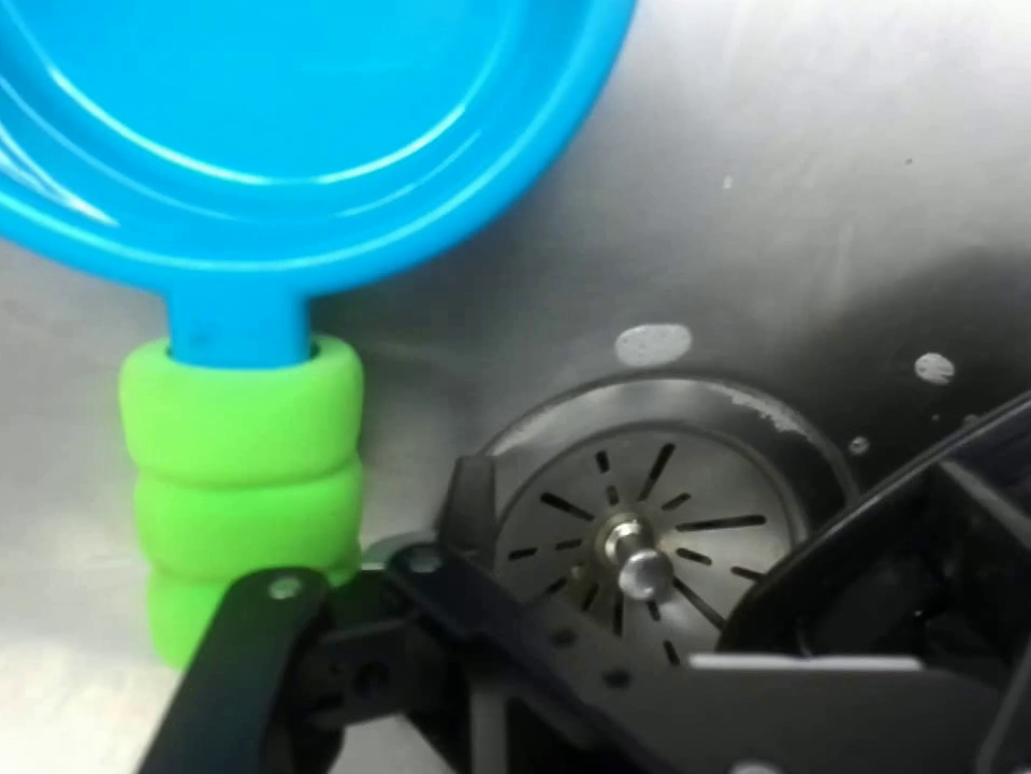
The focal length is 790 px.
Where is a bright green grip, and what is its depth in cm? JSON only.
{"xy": [241, 436], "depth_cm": 12.4}
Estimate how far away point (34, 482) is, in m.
0.16
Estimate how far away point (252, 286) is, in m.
0.12
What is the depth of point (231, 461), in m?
0.12
